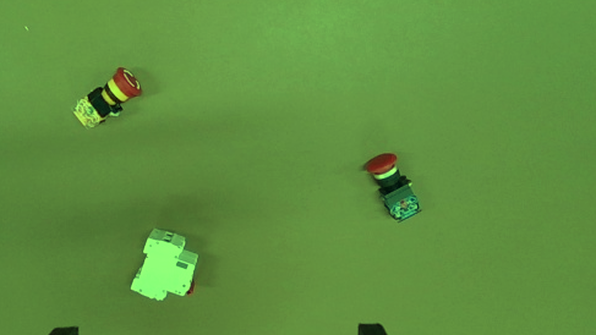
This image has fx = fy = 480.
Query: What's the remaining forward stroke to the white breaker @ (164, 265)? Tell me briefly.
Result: About 40.3 cm, forward only.
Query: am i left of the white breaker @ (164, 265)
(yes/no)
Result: No.
